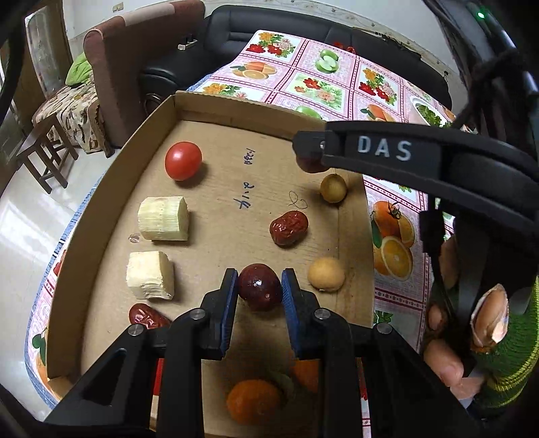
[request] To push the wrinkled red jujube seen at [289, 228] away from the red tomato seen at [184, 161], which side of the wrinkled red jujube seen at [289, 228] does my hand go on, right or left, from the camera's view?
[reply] left
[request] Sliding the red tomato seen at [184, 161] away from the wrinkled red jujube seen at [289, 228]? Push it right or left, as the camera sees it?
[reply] left
